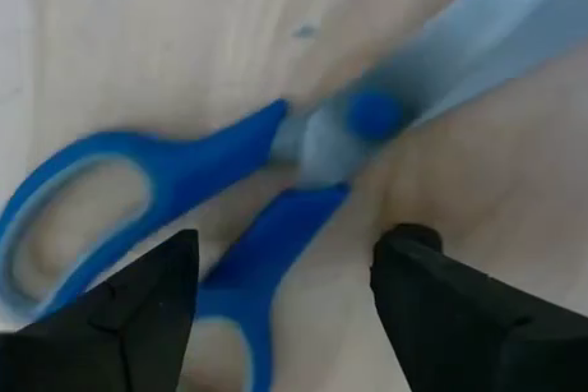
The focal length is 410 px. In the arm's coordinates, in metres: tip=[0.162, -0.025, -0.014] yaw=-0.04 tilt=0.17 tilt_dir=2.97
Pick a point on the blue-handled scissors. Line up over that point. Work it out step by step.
Blue-handled scissors: pixel (213, 188)
Where the gripper would land: (281, 240)
Gap right in the image ≈ -0.017 m
Gap up in the image ≈ 0.015 m
Image right, in the arm's axes = (cos(yaw), sin(yaw)) = (cos(-0.04), sin(-0.04)) = (0.999, -0.040)
Image up, in the arm's axes = (-sin(yaw), cos(yaw)) = (0.040, 0.999)
Move = gap right × image right + gap up × image up = -0.017 × (0.999, -0.040) + 0.015 × (0.040, 0.999) = (-0.016, 0.016) m
Goal = tip + move = (0.162, -0.025) + (-0.016, 0.016) = (0.146, -0.009) m
Length of the move = √((-0.016)² + 0.016²) = 0.023 m
Lined up to begin with (within 0.02 m)? 0.023 ≥ 0.02, so no
